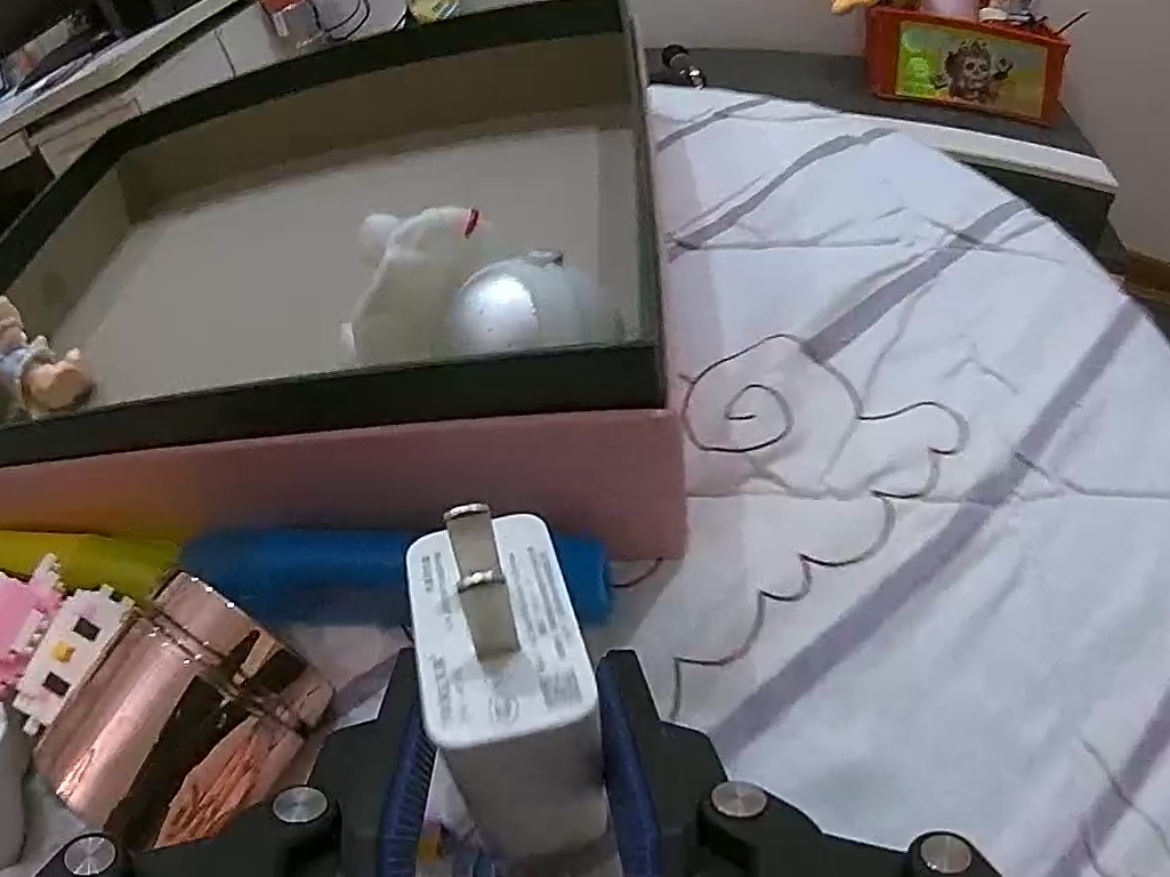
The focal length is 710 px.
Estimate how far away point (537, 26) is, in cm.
25.8
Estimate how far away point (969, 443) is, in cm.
14.6
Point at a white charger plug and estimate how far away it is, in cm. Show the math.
Position in the image: (503, 664)
Endpoints: (420, 691), (593, 671)
Apparent span = √((593 − 420)² + (691 − 671)²) = 174 px
Real span ≈ 2.3 cm
Depth = focal length × real span ÷ apparent span = 710 × 2.3 ÷ 174 = 9.4 cm
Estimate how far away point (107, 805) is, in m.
0.10
